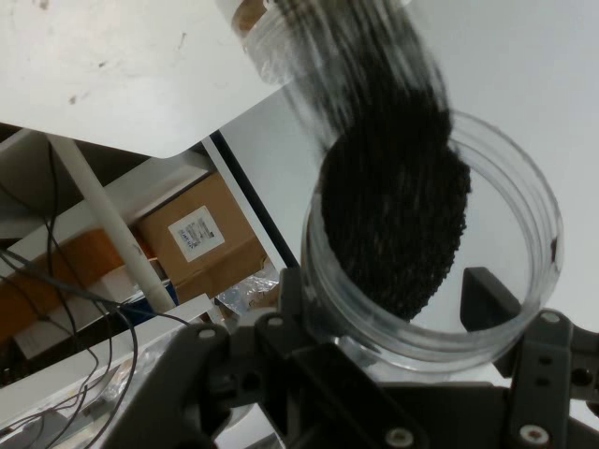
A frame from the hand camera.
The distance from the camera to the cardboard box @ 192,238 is one hundred twenty-five centimetres.
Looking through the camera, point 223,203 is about one hundred twenty-three centimetres away.
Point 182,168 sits one hundred fourteen centimetres from the camera.
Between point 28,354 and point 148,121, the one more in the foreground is point 148,121.
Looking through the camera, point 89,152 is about one hundred twenty-five centimetres away.
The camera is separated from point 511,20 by seventy-five centimetres.
